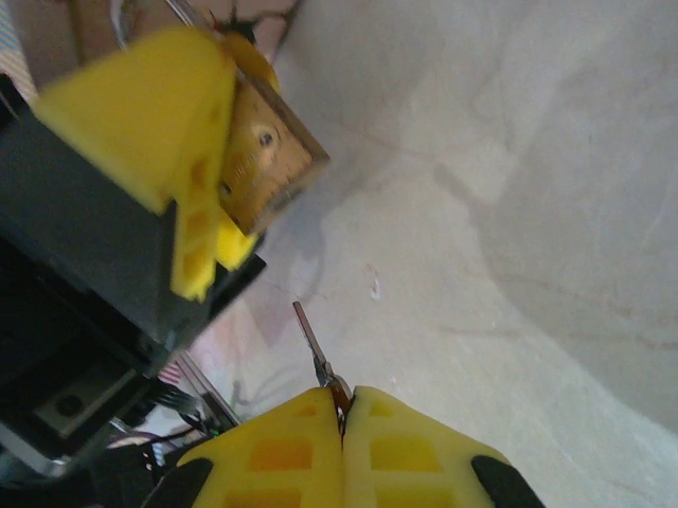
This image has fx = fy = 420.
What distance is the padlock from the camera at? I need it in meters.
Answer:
0.097 m
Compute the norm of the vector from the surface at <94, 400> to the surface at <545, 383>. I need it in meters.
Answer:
0.115 m
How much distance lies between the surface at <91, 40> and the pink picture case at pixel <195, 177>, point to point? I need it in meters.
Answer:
This image doesn't seem to have a pink picture case in it.
